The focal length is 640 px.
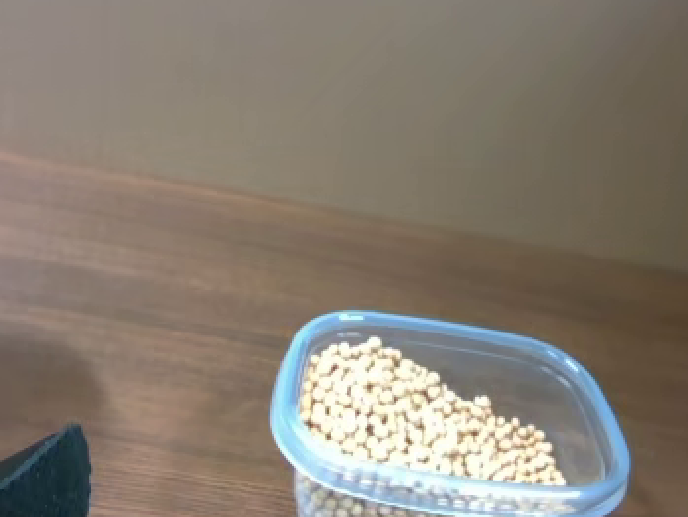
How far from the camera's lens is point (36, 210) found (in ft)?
1.765

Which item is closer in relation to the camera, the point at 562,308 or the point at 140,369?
the point at 140,369

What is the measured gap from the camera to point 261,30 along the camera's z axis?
562 mm

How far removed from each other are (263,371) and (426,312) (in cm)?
14.8

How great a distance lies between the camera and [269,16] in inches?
21.85

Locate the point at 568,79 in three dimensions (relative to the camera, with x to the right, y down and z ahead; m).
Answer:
(0.206, -0.163, 0.563)

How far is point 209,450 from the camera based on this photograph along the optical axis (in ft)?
1.122

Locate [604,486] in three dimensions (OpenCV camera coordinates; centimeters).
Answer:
(10.8, 9.4, 25.9)

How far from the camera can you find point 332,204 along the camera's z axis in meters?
0.636

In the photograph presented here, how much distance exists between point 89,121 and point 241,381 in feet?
1.129

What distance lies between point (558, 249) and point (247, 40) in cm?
36.6

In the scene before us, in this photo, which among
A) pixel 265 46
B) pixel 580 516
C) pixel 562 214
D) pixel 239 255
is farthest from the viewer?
pixel 562 214

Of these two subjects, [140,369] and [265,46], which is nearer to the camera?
[140,369]

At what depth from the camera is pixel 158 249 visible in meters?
0.515

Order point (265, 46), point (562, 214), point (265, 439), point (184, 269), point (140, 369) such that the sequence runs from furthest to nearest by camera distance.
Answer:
1. point (562, 214)
2. point (265, 46)
3. point (184, 269)
4. point (140, 369)
5. point (265, 439)

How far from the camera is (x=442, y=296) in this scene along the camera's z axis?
0.521 metres

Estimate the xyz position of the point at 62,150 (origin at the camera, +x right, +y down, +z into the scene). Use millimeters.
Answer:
(-266, -103, 626)

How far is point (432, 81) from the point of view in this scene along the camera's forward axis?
0.572 m

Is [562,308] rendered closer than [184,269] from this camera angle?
No

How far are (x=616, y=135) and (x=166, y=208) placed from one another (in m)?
0.421

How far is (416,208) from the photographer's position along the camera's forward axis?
631mm

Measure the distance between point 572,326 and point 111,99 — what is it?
17.98 inches

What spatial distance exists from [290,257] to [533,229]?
25.7cm
